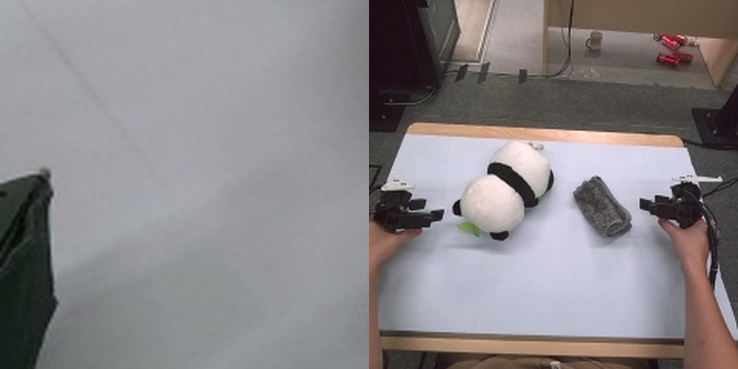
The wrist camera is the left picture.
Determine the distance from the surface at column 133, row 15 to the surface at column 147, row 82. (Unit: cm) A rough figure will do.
~2 cm
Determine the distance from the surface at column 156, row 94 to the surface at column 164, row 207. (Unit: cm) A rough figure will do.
~3 cm
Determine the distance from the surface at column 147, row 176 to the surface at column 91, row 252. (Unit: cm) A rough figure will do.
~2 cm
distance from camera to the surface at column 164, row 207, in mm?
It's about 138 mm away.
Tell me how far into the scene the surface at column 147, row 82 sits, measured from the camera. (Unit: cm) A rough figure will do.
About 15 cm from the camera.
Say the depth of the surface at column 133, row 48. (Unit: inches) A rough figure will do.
Approximately 6 in.
